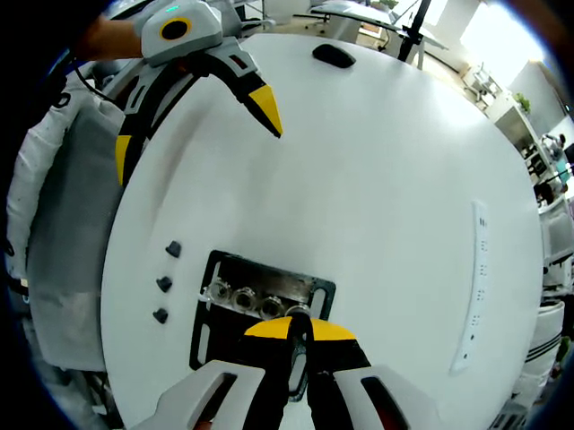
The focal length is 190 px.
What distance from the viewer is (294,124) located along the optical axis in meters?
0.237

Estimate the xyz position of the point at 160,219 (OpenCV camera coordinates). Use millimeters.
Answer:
(-173, -11, 200)

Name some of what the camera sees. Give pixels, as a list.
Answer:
- glass vials (272, 307)

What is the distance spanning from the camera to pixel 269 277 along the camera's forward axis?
5.91 inches

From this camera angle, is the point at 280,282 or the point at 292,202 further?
the point at 292,202

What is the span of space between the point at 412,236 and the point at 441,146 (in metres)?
0.206

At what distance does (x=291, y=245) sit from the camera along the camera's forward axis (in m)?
0.200

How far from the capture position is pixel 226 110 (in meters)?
0.242

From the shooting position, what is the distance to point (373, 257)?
0.657 feet

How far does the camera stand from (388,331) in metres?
0.181

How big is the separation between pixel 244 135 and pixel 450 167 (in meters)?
0.343

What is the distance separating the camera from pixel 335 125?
24.0cm

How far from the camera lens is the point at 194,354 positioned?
6.41 inches

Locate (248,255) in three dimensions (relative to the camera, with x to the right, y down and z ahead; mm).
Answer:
(-49, 29, 196)

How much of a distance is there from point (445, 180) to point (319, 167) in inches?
8.42

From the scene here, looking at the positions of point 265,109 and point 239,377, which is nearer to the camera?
point 239,377

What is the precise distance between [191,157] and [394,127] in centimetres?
31.2

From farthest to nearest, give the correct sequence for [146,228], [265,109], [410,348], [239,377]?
[146,228], [410,348], [265,109], [239,377]
